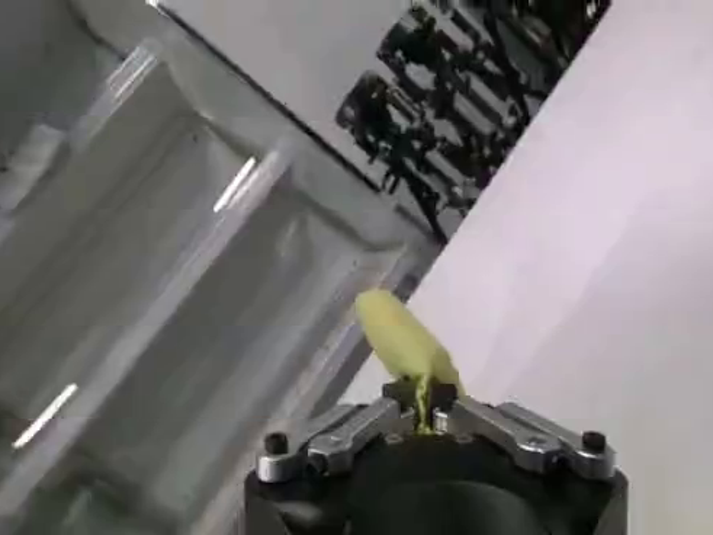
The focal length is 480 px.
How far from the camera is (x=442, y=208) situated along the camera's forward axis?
146.2 centimetres

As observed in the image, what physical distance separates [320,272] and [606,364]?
46.88 inches

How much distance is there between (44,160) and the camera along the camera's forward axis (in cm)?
96.0

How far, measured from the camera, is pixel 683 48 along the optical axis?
0.445m

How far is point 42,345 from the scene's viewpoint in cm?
129.7

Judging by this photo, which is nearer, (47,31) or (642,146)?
(642,146)

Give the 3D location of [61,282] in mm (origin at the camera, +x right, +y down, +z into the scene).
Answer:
(-777, 41, 1319)

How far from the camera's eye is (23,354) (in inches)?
50.68

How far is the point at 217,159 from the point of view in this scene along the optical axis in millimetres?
1420

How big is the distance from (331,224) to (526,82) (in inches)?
30.81

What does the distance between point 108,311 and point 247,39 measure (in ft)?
3.204

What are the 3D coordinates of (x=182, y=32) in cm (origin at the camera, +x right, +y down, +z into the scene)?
(-32.1, -43.4, 91.3)

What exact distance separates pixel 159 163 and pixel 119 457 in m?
0.802

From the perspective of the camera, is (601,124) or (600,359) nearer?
(600,359)

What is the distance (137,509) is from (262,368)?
0.464 meters

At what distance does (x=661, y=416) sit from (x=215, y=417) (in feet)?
4.270

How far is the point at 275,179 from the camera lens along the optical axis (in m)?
1.074

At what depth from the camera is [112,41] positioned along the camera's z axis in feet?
4.593

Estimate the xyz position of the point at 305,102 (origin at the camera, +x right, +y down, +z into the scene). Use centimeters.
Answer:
(-17.0, -56.2, 165.9)

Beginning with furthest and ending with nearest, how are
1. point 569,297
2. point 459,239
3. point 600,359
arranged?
point 459,239 → point 569,297 → point 600,359

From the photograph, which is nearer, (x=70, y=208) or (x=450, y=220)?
(x=70, y=208)

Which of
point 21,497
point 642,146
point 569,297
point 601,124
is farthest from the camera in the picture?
point 21,497

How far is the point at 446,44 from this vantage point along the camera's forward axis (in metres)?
1.457
